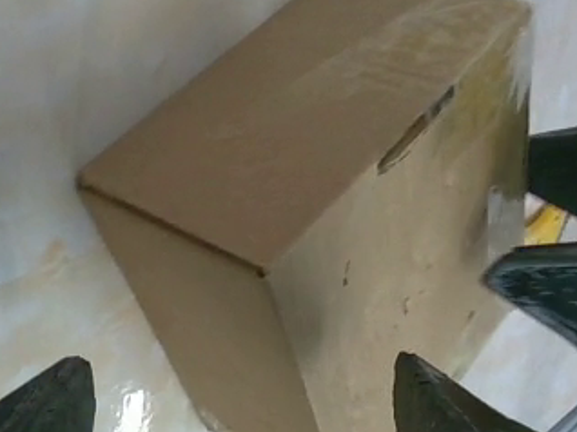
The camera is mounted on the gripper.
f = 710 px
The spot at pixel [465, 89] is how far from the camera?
The spot at pixel [465, 89] sits about 16.6 cm away.
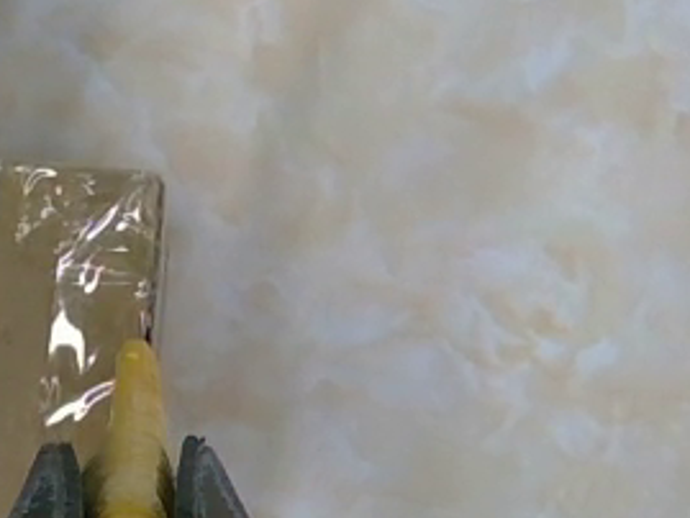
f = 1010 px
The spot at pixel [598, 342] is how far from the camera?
The spot at pixel [598, 342] sits about 28.7 cm away.
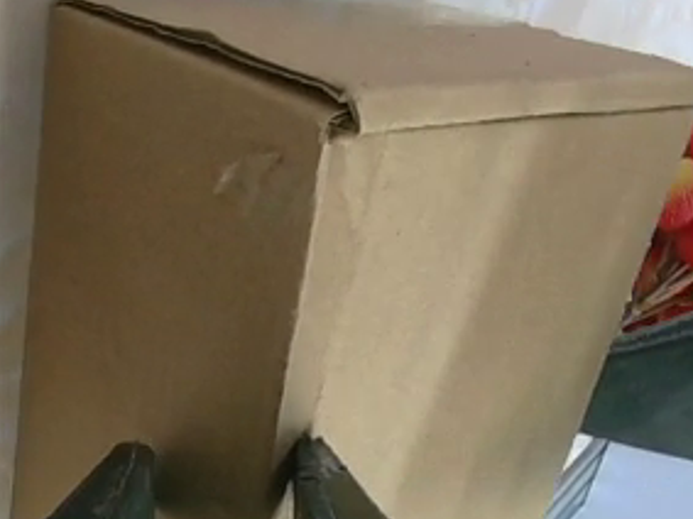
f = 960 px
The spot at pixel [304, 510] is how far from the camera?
The spot at pixel [304, 510] sits about 11.7 cm away.
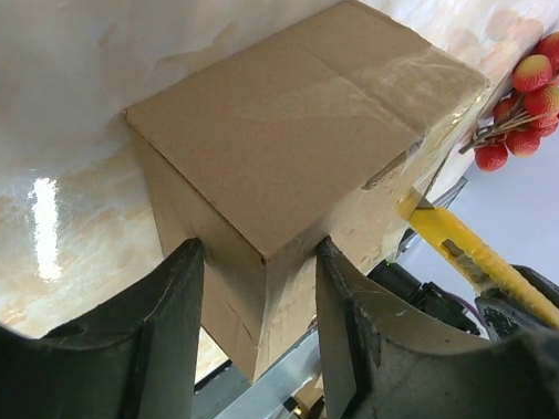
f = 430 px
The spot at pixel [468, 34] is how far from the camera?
The spot at pixel [468, 34] sits about 29.5 cm away.
